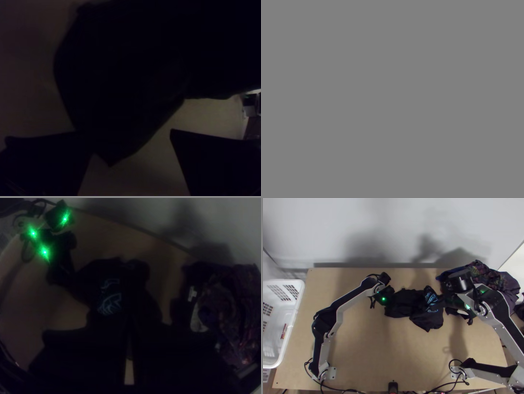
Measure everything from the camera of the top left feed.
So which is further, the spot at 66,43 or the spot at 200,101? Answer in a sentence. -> It would be the spot at 200,101.
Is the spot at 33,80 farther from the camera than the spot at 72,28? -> nope
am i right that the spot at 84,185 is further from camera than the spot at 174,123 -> nope
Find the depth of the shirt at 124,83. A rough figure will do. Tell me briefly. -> 0.15 metres, roughly.
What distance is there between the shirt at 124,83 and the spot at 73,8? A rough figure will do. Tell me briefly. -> About 0.14 metres.
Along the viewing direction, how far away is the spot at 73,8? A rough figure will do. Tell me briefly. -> Close to 0.14 metres.
